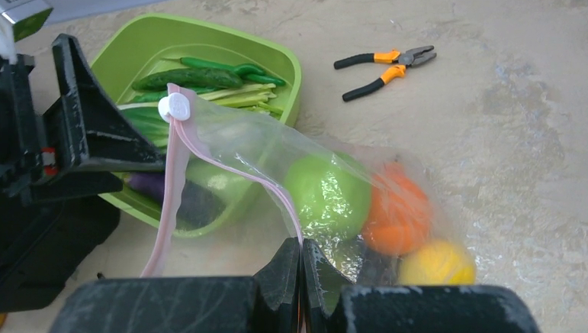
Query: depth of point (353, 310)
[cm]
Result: About 3 cm
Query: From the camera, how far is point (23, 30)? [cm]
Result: About 26 cm
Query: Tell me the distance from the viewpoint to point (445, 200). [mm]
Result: About 390 mm
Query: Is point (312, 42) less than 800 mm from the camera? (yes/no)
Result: Yes
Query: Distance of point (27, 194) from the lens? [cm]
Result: About 29 cm
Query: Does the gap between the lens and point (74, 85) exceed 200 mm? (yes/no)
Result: Yes
